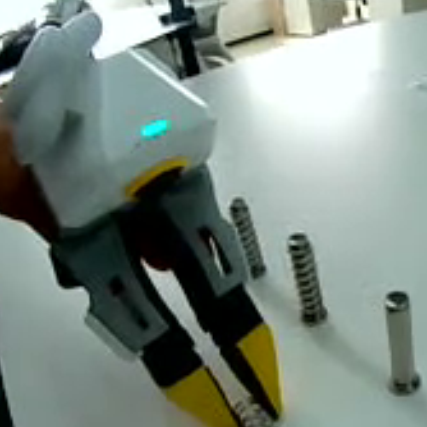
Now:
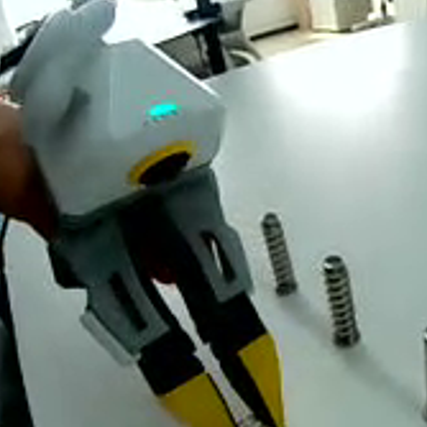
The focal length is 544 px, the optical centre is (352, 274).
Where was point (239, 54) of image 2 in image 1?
[213, 59]
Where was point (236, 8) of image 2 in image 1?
[211, 14]
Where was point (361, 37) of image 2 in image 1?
[334, 36]
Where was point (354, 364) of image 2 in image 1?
[322, 341]
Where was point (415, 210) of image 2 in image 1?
[388, 199]
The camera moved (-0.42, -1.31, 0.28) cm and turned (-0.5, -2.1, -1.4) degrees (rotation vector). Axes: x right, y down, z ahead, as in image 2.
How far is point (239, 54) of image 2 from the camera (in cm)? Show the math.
Match in image 1: (213, 59)
Lens distortion: too large to triangulate
Depth ~ 251.3 cm
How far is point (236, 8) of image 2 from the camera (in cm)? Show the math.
Match in image 1: (211, 14)
Lens distortion: too large to triangulate
Depth ~ 224.1 cm
